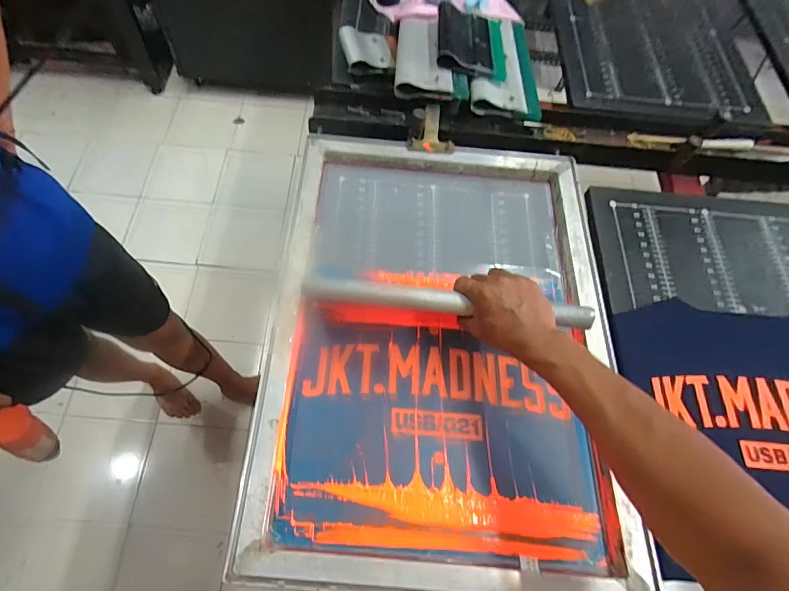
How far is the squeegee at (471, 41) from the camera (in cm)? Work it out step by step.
Opposite edges: (441, 2), (502, 81)
Actual span ≈ 18.7 cm
Apparent span = sqrt((502 - 441)^2 + (81 - 2)^2) = 100 px
Focal length ≈ 410 px
Distance from the camera = focal length * actual span / apparent span = 410 * 18.7 / 100 = 76.7 cm
